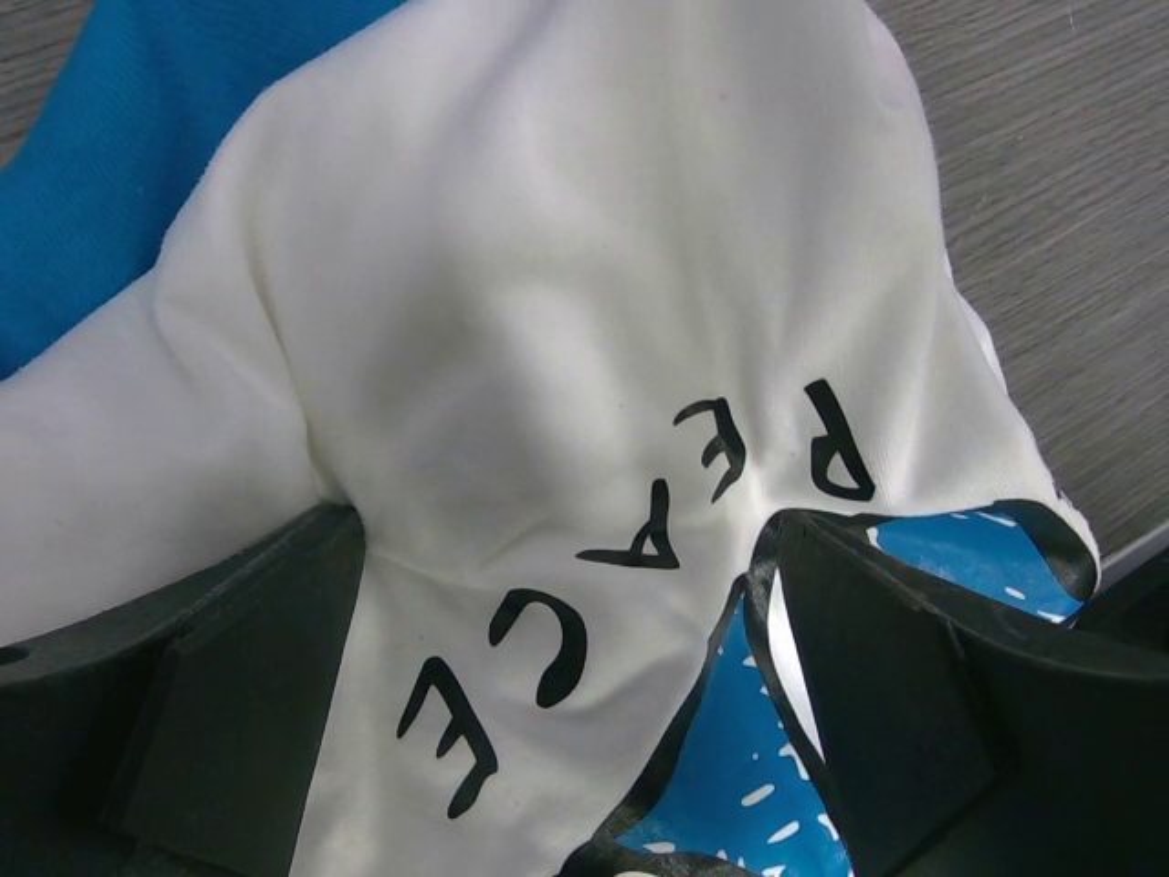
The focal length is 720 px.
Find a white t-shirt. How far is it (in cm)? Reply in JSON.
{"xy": [521, 236], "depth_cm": 12.2}
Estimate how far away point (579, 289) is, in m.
0.127
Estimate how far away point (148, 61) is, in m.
0.142
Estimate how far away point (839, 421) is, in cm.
13.8
